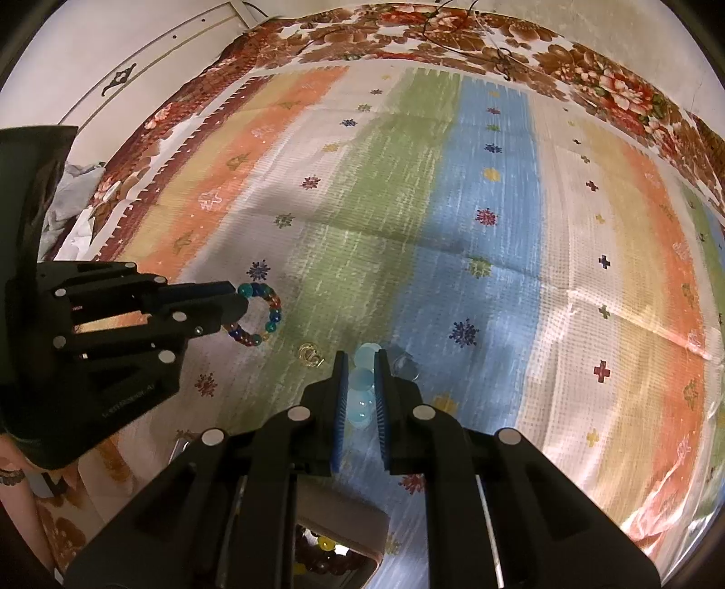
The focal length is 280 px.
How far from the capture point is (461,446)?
0.205 feet

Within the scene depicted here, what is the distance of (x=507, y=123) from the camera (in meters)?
0.306

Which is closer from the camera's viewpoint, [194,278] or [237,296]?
[237,296]

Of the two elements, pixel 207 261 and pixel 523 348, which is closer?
pixel 523 348

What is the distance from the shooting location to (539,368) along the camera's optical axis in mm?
183

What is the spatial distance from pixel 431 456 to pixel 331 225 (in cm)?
23.0

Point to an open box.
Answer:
[335, 552]

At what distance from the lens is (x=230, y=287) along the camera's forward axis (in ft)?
0.511

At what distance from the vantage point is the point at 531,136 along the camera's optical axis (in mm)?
291

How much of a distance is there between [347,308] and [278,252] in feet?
0.296

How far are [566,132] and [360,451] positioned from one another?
50.0cm

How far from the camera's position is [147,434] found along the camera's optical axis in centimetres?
18.8

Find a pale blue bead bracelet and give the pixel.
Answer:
(361,385)

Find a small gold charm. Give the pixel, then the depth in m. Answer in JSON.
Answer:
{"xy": [311, 355], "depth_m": 0.216}

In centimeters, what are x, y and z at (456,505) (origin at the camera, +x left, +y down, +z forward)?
(-2.0, 4.5, 4.4)

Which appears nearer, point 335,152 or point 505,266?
point 505,266

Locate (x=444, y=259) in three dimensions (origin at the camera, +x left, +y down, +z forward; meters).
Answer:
(-0.070, -0.029, 0.230)

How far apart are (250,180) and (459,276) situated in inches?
10.54

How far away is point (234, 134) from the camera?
1.210 ft

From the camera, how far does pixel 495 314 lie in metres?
0.206
